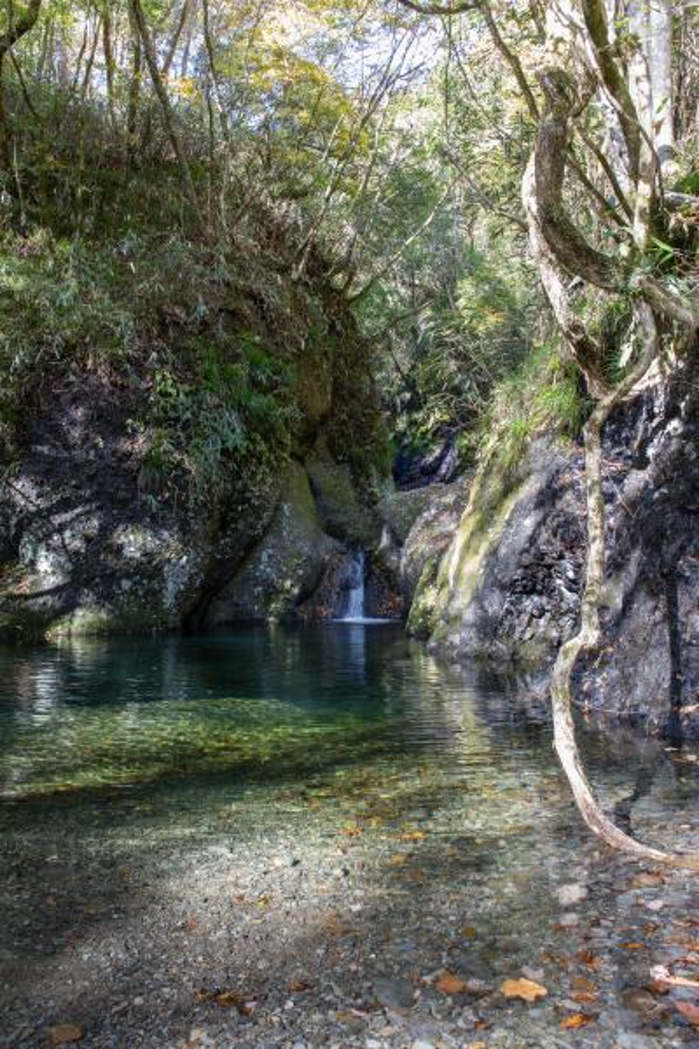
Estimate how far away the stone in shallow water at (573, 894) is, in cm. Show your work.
Edge pixels: (555, 894), (586, 894)
Physical span ≈ 12.4 cm
Span in pixels = 586 − 555 = 31 px
Focal length ≈ 840 px
Depth = focal length × physical span ÷ span in pixels = 840 × 12.4 ÷ 31 = 336.0 cm
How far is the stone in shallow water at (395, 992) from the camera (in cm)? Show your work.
Edge pixels: (372, 992), (413, 992)
Physical span ≈ 12.8 cm
Span in pixels = 413 − 372 = 41 px
Depth = focal length × physical span ÷ span in pixels = 840 × 12.8 ÷ 41 = 262.2 cm
